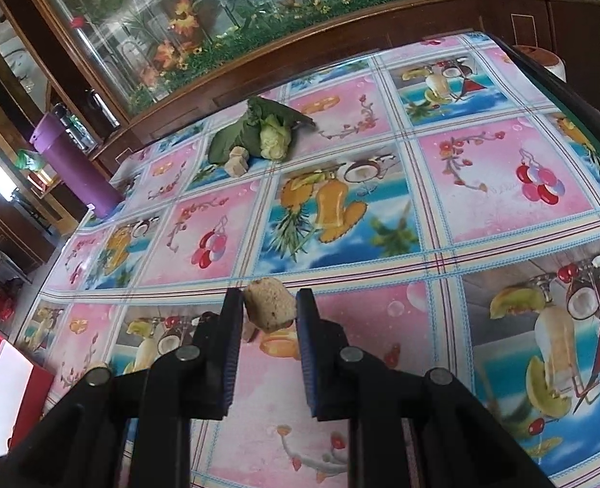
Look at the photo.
Measured from the camera, the closer of pixel <484, 36> and pixel <262, 447> is pixel <262, 447>.
Comparing how far pixel <200, 112> and pixel <36, 216> are from the camera, the nearer is pixel <200, 112>.
In camera coordinates, pixel <146, 100> has a depth of 118.1 centimeters.
The camera sees pixel <203, 216> at a depth of 31.0 centimeters.
The camera sees pixel <139, 41> at a depth of 95.3 centimeters.
